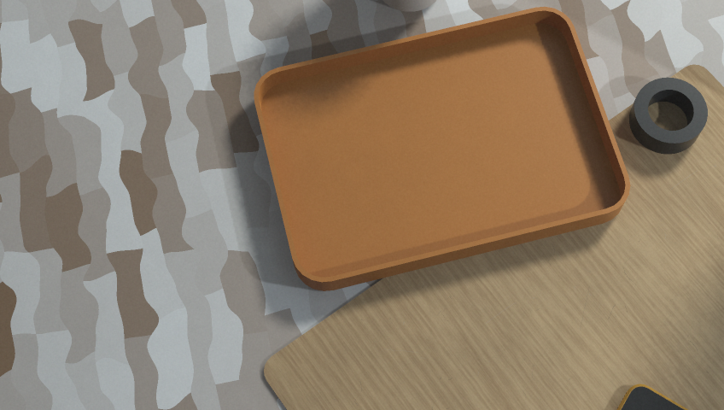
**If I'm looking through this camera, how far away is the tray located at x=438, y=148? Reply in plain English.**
I'd estimate 81.3cm.

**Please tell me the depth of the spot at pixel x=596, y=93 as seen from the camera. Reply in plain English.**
That's 80.6cm.

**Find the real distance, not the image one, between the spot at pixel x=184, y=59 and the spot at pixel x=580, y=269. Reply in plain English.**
Straight line: 32.7cm.

